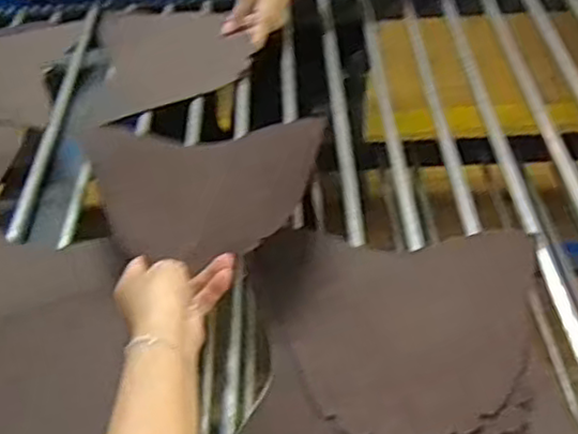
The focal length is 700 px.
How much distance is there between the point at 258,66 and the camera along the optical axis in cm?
88.6

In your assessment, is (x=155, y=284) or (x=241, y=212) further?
(x=241, y=212)

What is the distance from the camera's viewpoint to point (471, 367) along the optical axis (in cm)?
56.5

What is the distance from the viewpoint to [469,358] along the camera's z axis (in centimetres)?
57.0

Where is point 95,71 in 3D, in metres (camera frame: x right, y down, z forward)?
(-0.256, -0.193, 0.916)

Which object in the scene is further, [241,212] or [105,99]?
[105,99]

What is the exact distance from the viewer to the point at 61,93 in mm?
869

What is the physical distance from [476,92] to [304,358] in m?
0.43

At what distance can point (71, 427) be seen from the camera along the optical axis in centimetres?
55.8

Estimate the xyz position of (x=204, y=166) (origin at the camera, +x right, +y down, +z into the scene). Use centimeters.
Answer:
(-8.6, -5.1, 71.5)

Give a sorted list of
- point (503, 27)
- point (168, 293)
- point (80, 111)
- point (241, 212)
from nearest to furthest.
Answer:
point (168, 293) < point (241, 212) < point (80, 111) < point (503, 27)

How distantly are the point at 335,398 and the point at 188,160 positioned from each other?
0.972 ft

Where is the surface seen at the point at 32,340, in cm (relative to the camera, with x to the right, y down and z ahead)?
(-22.2, 10.7, 59.9)

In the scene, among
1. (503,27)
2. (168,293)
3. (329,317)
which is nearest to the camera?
(168,293)

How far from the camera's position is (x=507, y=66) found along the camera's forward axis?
0.91 meters

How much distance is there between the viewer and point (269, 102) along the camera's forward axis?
0.86 meters

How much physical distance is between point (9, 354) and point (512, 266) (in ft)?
1.46

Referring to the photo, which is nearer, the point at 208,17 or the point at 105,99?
the point at 105,99

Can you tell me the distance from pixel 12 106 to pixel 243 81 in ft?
0.97

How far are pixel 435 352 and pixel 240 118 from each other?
1.244ft

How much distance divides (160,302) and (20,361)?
175 mm

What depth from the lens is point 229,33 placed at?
3.008 feet

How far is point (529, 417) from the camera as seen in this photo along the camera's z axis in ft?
1.77
